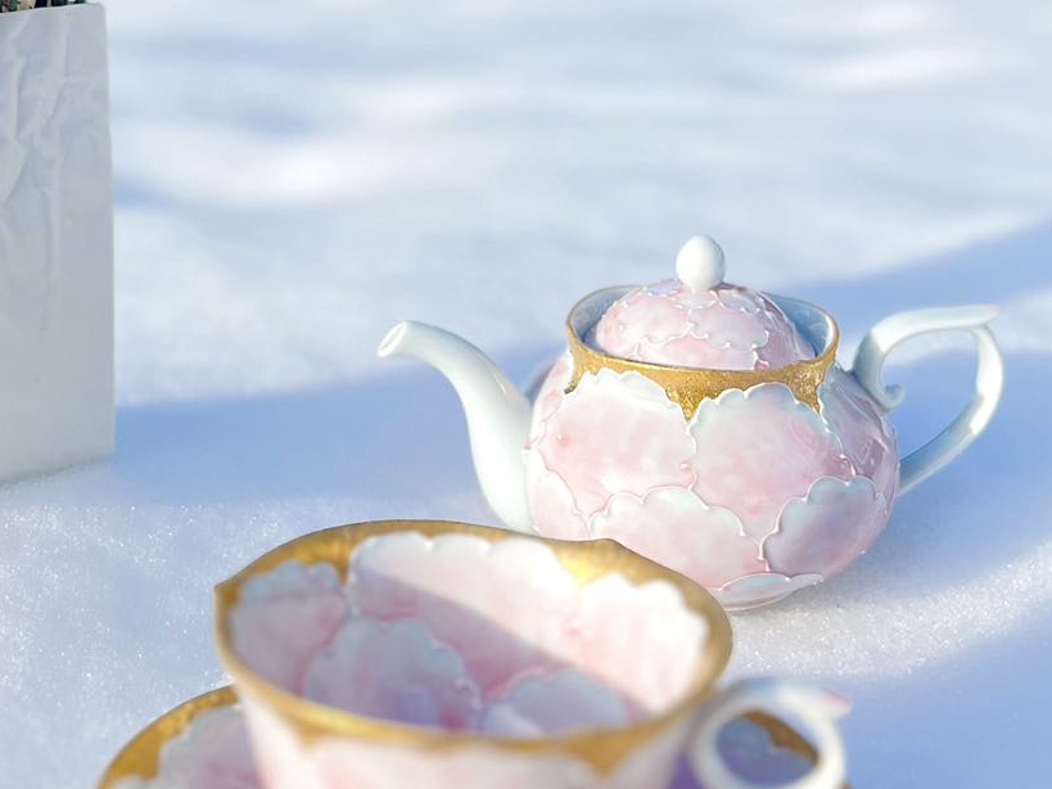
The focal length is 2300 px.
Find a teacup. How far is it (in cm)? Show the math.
Pixel: (492, 720)
Opposite edges: (233, 680), (843, 772)
Apparent span = √((843 − 233)² + (772 − 680)²) = 617 px
Physical span ≈ 12.6 cm
Depth = focal length × physical span / apparent span = 2300 × 12.6 / 617 = 47.0 cm
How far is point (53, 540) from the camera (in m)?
0.68
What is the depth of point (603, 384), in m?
0.62
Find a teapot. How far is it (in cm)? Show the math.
Pixel: (708, 428)
Opposite edges: (379, 354), (976, 437)
Apparent span = √((976 − 379)² + (437 − 354)²) = 603 px
Physical span ≈ 16.2 cm
Depth = focal length × physical span / apparent span = 2300 × 16.2 / 603 = 61.8 cm
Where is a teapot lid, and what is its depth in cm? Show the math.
Pixel: (700, 320)
Opposite edges: (605, 311), (800, 332)
Apparent span = √((800 − 605)² + (332 − 311)²) = 196 px
Physical span ≈ 5.4 cm
Depth = focal length × physical span / apparent span = 2300 × 5.4 / 196 = 63.4 cm
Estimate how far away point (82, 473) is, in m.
0.72
